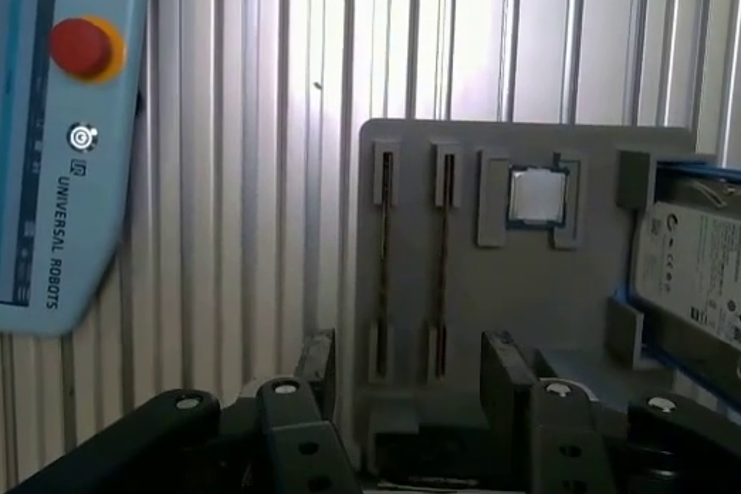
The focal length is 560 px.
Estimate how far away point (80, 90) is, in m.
0.31
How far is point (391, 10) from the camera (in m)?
0.34
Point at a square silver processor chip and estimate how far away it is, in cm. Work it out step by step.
Position in the image: (538, 188)
Endpoints: (535, 225), (538, 168)
Size in the image = sqrt((538 - 535)^2 + (225 - 168)^2) = 57 px
True size ≈ 3.5 cm
Distance from the camera = focal length * true size / size in the image = 560 * 3.5 / 57 = 34.4 cm
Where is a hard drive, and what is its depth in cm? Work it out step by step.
Position in the image: (727, 240)
Endpoints: (725, 169), (725, 399)
Size in the image = 399 - 169 = 230 px
True size ≈ 10.9 cm
Distance from the camera = focal length * true size / size in the image = 560 * 10.9 / 230 = 26.5 cm
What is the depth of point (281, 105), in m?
0.35
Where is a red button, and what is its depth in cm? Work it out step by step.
Position in the image: (80, 46)
Endpoints: (80, 19), (80, 75)
Size in the image = 75 - 19 = 56 px
True size ≈ 2.9 cm
Distance from the camera = focal length * true size / size in the image = 560 * 2.9 / 56 = 29.0 cm
